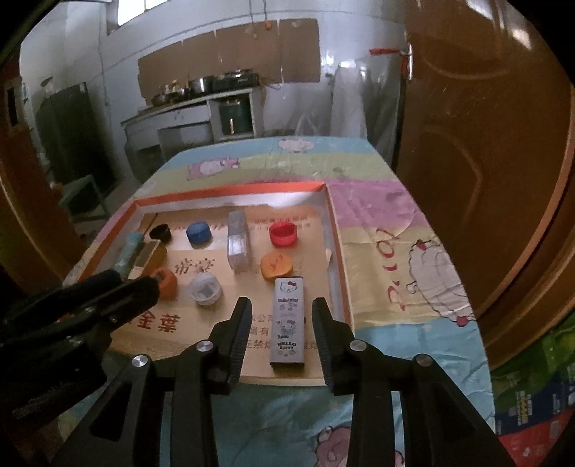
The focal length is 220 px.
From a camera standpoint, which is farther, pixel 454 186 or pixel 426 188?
pixel 426 188

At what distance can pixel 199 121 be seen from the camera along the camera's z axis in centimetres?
140.4

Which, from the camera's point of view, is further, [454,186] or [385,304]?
[454,186]

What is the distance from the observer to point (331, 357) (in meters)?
0.075

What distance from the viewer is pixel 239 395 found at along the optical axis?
5.29 inches

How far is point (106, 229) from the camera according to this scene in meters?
0.305

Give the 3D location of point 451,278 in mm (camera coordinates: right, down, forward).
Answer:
(185, 36, 191)

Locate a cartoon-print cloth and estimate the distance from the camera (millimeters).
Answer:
[395, 230], 252 millimeters

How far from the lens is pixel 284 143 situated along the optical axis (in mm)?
499

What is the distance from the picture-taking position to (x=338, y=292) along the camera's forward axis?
0.597ft

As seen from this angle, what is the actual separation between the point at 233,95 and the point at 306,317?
1.698 m

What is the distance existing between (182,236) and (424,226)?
12.62 inches

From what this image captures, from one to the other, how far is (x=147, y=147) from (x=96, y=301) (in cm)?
203.9

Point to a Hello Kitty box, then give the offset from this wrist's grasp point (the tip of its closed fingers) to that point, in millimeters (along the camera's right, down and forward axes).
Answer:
(288, 320), offset (3, 21, 37)

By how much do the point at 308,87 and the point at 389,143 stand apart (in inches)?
38.67

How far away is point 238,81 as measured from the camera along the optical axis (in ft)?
3.914

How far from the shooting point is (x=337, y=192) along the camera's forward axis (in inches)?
12.54

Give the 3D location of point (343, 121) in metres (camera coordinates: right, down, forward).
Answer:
(0.366, -0.762, 1.177)

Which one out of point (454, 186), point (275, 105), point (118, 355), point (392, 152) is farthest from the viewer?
point (275, 105)
